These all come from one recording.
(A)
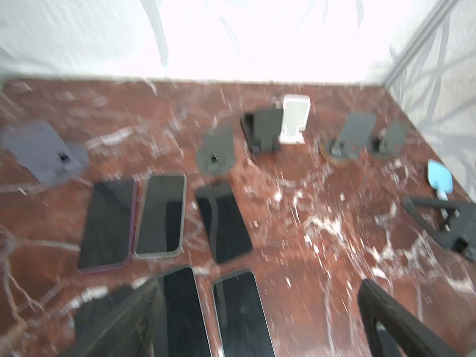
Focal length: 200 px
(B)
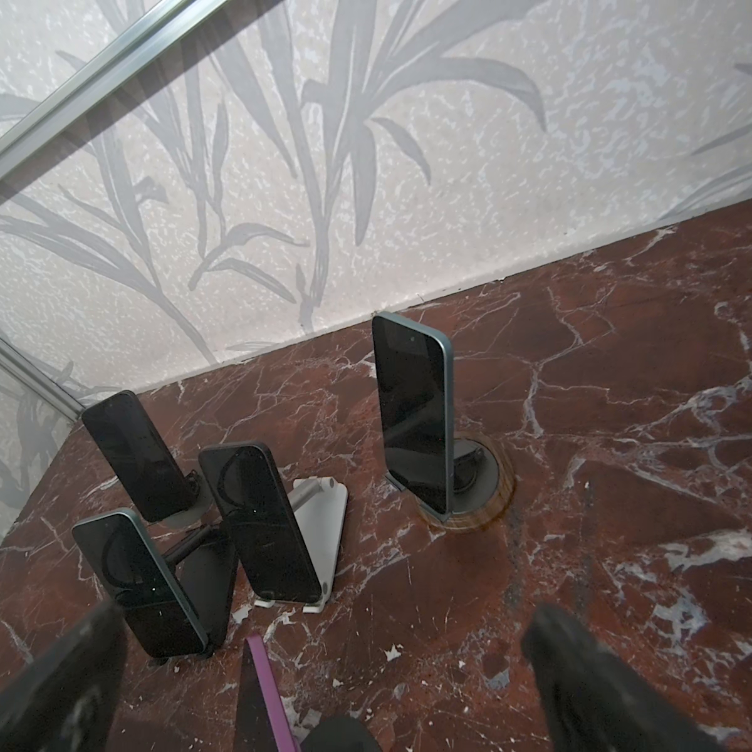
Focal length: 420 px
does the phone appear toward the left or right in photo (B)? left
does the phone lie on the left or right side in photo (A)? left
